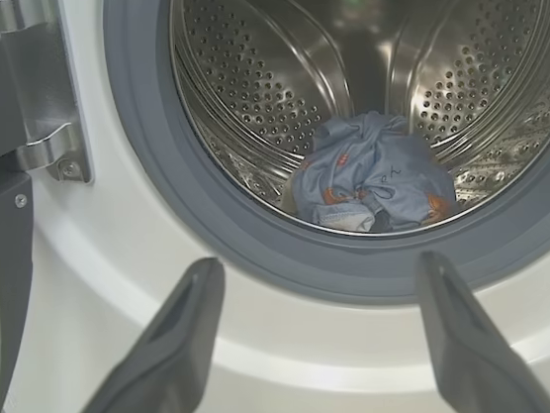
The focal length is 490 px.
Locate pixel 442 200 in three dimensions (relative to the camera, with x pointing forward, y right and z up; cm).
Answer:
(44.7, 15.7, 0.5)

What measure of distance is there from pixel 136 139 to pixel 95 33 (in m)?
0.066

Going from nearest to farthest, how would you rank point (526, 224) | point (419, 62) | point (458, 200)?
point (526, 224)
point (458, 200)
point (419, 62)

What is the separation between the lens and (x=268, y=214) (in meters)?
0.414

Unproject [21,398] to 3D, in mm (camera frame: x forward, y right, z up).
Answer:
(430, -209, -158)

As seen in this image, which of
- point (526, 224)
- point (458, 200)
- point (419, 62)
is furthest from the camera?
point (419, 62)

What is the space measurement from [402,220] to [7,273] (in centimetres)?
30.9

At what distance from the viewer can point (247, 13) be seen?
57.0cm

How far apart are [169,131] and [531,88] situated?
481 millimetres

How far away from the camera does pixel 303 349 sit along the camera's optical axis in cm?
40.0

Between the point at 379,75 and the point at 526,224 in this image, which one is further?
the point at 379,75

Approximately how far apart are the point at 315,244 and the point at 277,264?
4.6 centimetres

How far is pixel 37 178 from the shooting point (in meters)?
0.328

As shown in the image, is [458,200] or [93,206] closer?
[93,206]

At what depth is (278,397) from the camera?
407mm

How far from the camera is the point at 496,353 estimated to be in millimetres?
75

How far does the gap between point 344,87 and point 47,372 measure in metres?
0.428

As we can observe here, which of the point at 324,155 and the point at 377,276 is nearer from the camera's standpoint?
the point at 377,276

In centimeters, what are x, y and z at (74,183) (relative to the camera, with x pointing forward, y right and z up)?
(33.6, -13.2, 1.5)

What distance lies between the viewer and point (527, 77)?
57.7 centimetres

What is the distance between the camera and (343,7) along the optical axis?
55.4 cm

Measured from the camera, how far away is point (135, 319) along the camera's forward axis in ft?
1.230

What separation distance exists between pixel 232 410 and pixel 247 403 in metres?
0.015
